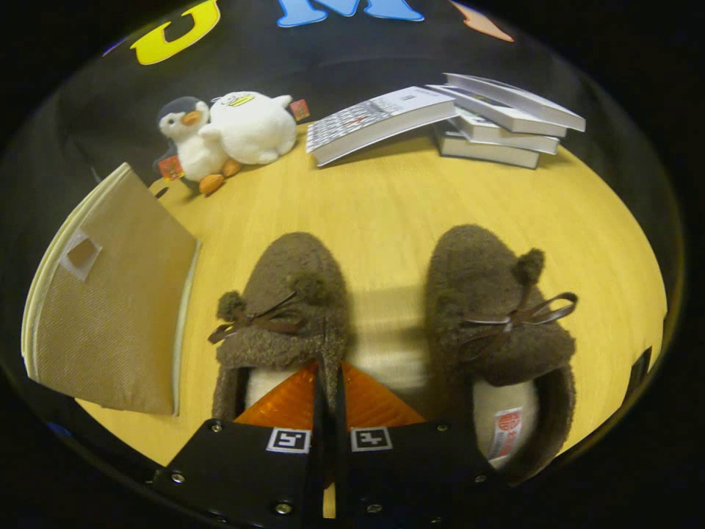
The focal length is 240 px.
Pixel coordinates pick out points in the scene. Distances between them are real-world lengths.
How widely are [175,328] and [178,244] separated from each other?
0.119 m

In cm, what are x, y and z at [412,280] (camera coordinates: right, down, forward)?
(5.2, 1.5, 20.5)

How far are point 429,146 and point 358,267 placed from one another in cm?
26.1

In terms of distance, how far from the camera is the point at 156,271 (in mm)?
193

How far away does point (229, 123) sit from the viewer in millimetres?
301

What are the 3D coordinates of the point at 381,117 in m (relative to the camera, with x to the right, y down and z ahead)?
(0.047, -0.239, 0.282)

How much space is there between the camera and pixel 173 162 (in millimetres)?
304

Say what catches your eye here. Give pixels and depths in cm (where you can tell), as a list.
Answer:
- beige fabric storage box (107, 322)
- bow (282, 316): 14.2 cm
- yellow wooden table (382, 206): 26.1 cm

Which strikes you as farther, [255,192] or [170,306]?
[255,192]

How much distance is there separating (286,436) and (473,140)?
1.293ft

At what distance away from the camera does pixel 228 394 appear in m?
0.109

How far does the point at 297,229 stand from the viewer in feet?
0.885

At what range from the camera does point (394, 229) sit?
0.784 feet

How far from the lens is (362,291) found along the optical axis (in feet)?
0.689

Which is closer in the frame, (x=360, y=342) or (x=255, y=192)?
(x=360, y=342)

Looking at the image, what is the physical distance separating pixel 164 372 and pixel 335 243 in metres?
0.240

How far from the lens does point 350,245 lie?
240mm
